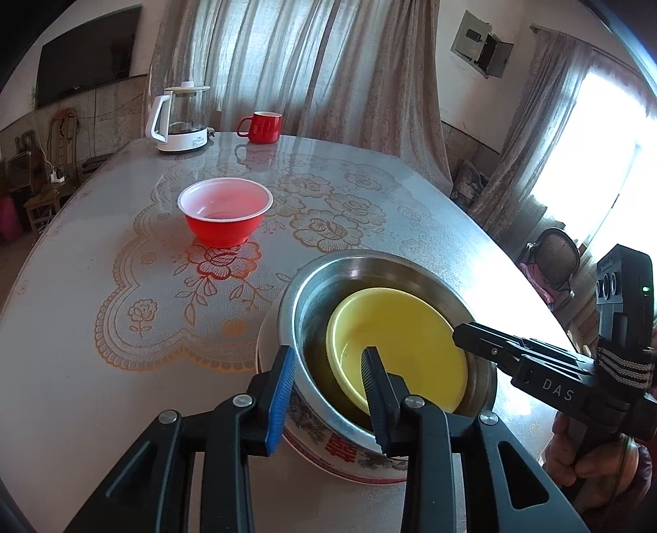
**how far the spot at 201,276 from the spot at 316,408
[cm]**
19.4 cm.

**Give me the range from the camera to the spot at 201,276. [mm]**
245 mm.

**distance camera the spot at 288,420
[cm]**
13.6 cm.

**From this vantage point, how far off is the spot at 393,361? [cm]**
20.8 cm.

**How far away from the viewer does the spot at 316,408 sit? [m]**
0.117 m.

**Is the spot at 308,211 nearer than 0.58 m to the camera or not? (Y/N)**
Y.

